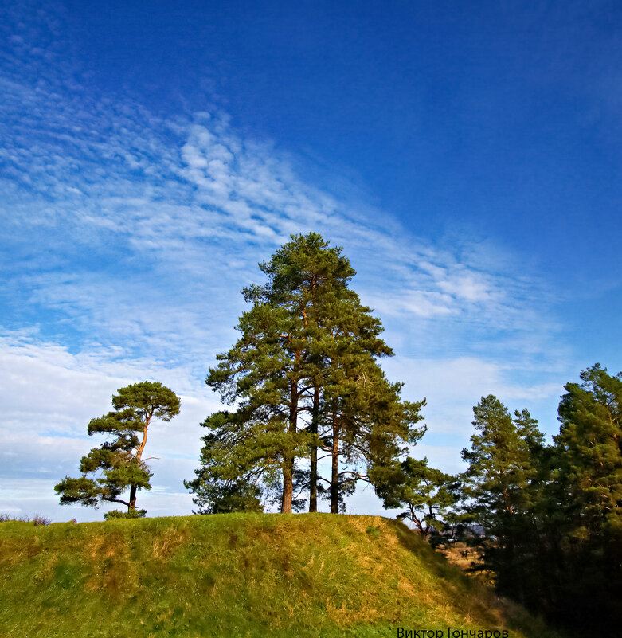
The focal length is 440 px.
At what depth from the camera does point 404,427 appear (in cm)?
2733

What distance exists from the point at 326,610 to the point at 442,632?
15.9 feet

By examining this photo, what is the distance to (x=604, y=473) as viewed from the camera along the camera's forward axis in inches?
1100

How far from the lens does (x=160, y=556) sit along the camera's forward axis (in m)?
19.5

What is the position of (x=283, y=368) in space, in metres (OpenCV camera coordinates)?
(-1.70, 3.10, 27.80)

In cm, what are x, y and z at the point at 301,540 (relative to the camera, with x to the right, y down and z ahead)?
(-46, 1066, 2130)

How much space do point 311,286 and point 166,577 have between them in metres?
20.2

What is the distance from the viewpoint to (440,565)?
2369cm

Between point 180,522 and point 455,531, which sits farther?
point 455,531

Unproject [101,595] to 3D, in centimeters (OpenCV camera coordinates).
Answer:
(-833, 1099, 1758)

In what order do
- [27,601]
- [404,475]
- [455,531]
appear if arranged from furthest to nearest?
[455,531], [404,475], [27,601]

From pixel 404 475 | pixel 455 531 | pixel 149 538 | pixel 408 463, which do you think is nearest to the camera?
pixel 149 538

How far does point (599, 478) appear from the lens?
27.4 meters

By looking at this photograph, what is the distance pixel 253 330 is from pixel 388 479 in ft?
39.7

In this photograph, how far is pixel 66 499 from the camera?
29.8 metres

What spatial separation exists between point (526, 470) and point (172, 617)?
1271 inches

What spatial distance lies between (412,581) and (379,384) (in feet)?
34.3

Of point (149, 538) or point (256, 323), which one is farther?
point (256, 323)

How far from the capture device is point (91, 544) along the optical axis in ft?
65.0

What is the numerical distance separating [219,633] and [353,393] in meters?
13.7

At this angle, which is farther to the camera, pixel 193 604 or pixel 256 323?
pixel 256 323

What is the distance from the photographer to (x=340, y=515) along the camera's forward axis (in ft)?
78.4

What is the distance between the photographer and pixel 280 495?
27.1m
